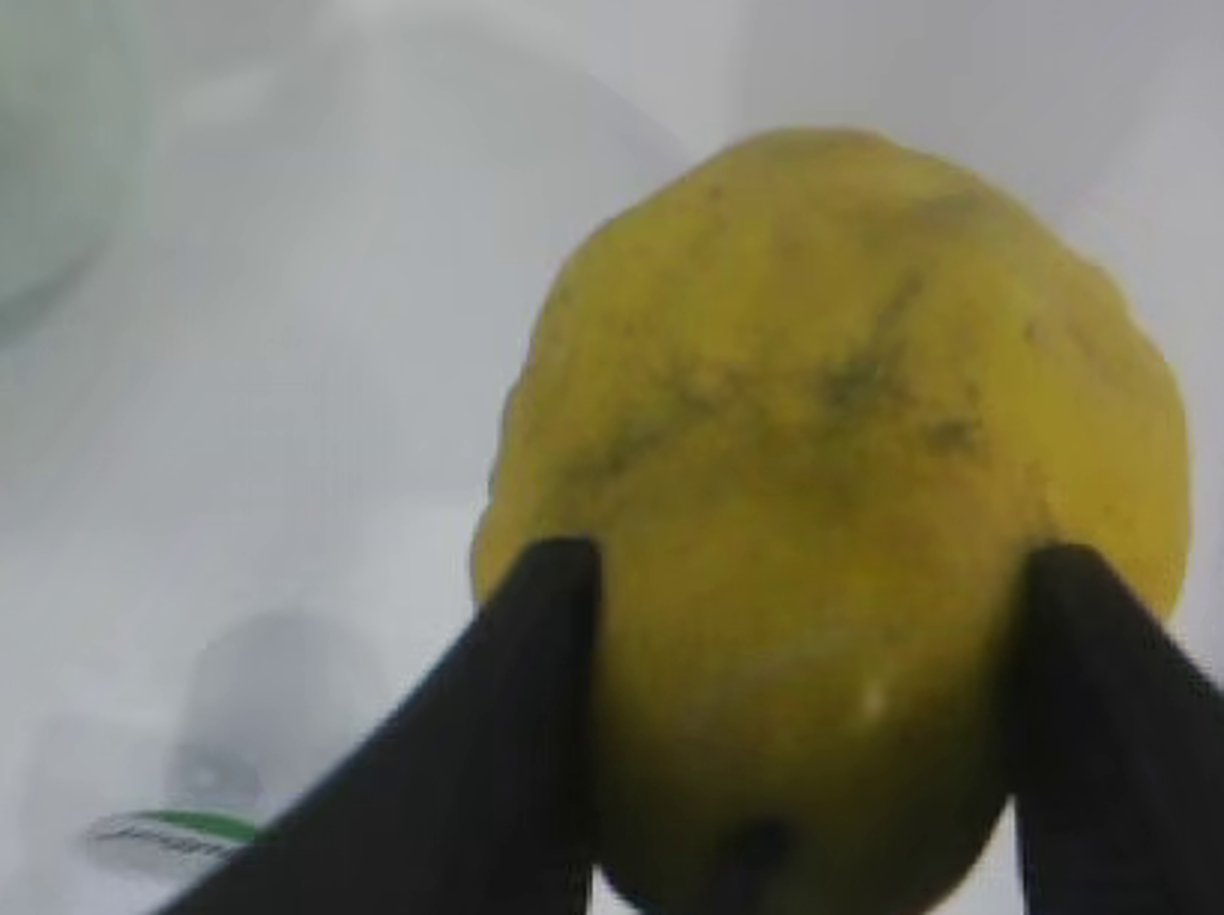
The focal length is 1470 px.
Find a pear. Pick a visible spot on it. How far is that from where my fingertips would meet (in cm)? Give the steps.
Where the fingertips would meet: pixel (810, 653), depth ≈ 12.0 cm
Pear: pixel (827, 464), depth ≈ 10.9 cm
Forward = object depth − fingertip depth = 10.9 − 12.0 = -1.1 cm
Right of the fingertips ≈ 0.1 cm
Down from the fingertips ≈ -1.7 cm
Straight-line distance = √(forward² + right² + down²) = √((-1.1)² + 0.1² + (-1.7)²) = 2.0 cm
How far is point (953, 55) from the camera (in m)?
0.252
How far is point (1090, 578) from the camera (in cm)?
11.0
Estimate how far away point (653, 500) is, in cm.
11.1
